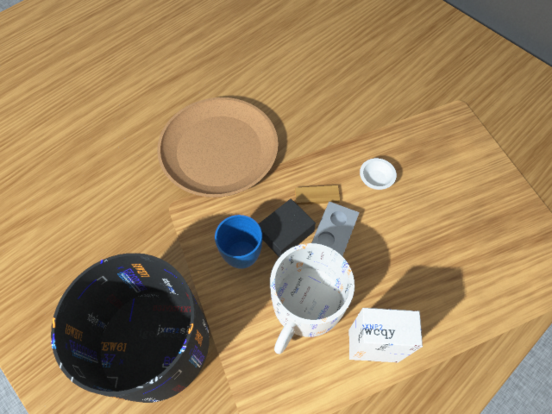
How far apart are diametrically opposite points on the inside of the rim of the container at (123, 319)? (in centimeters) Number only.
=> 13.3
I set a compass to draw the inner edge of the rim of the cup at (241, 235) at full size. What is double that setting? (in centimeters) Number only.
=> 5.3
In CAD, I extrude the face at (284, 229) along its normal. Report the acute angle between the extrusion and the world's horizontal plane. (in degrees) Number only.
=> 90
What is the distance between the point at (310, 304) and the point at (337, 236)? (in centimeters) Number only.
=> 9.8
